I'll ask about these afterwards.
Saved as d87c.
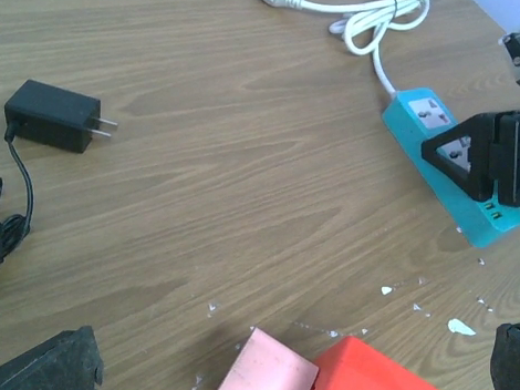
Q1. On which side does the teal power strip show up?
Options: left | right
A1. right

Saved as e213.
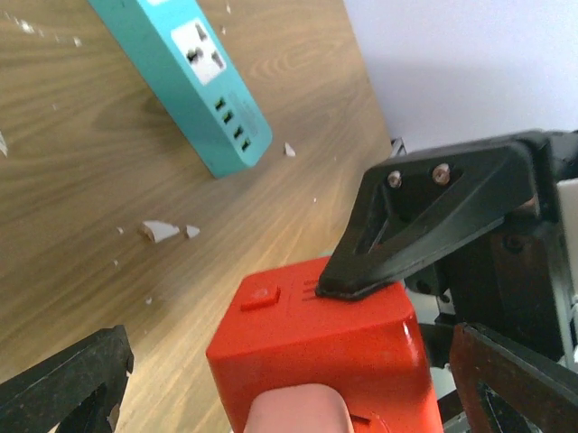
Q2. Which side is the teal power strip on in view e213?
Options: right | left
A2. left

